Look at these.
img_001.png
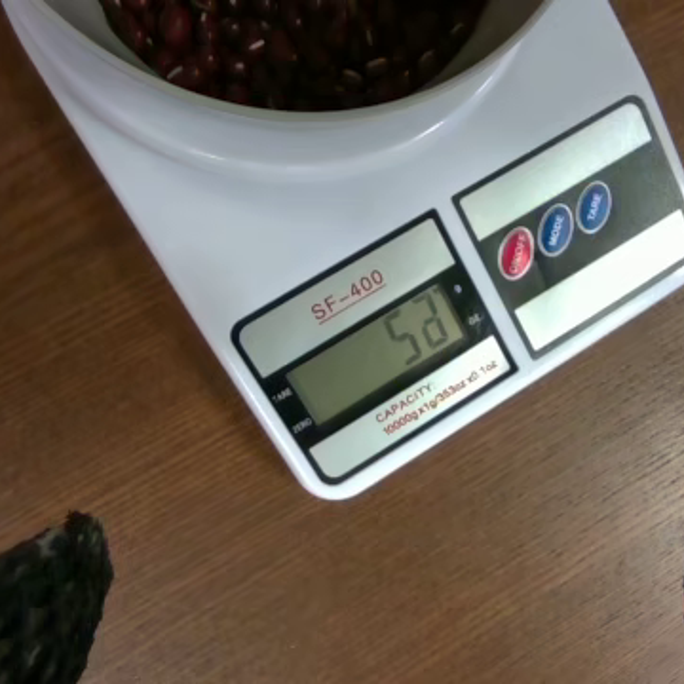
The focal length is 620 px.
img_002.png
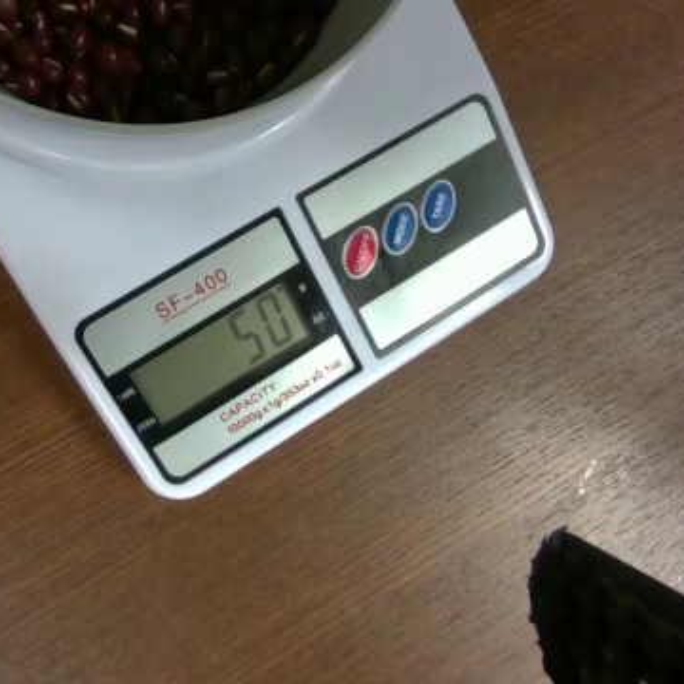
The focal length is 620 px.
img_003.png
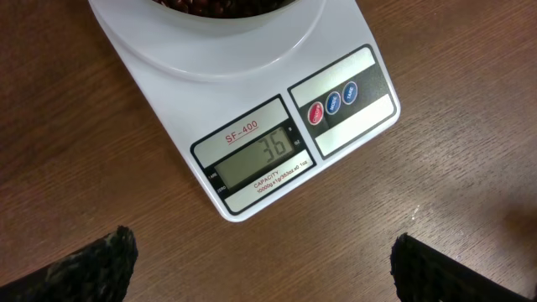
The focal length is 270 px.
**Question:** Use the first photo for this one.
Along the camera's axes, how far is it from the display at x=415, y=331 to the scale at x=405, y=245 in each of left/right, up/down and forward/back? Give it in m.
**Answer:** Left by 0.003 m, up by 0.024 m, back by 0.004 m.

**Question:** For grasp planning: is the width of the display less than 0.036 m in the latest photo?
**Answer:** Yes.

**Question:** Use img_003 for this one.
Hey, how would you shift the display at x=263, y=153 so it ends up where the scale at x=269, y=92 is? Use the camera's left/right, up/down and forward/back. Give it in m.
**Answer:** Right by 0.004 m, up by 0.039 m, back by 0.005 m.

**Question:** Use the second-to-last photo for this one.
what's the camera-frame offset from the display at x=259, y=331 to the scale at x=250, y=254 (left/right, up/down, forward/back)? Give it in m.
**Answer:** Left by 0.003 m, up by 0.022 m, back by 0.004 m.

